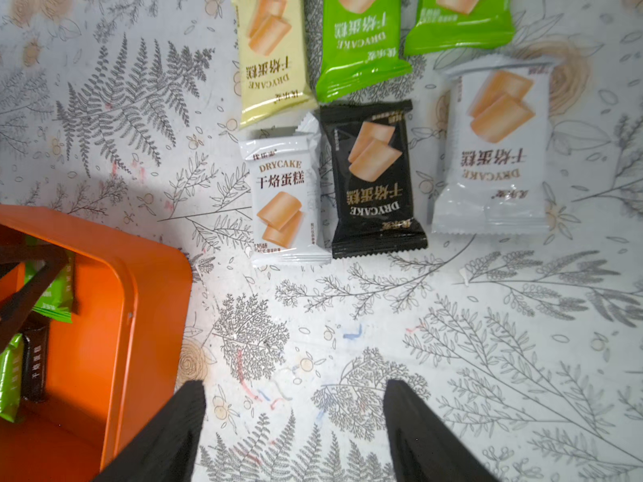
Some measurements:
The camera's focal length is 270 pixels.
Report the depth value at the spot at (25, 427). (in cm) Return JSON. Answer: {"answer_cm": 21.4}
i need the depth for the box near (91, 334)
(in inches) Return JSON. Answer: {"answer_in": 8.5}
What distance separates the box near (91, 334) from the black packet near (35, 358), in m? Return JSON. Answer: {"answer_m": 0.053}
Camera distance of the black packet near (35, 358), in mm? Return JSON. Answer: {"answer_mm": 211}
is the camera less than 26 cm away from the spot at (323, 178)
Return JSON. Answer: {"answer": true}
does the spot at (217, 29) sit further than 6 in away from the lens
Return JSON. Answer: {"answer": true}
